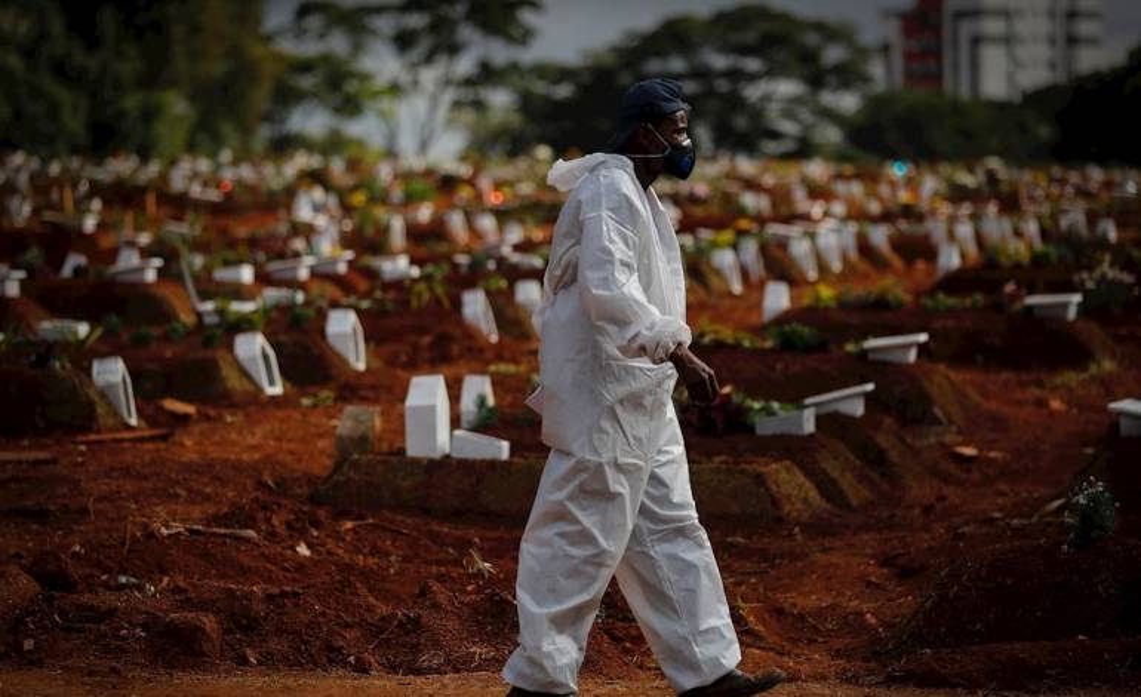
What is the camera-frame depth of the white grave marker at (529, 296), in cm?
2040.6
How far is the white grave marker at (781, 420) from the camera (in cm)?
1250.0
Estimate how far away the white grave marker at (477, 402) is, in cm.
1271.1
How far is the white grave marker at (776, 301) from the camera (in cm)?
1979.7
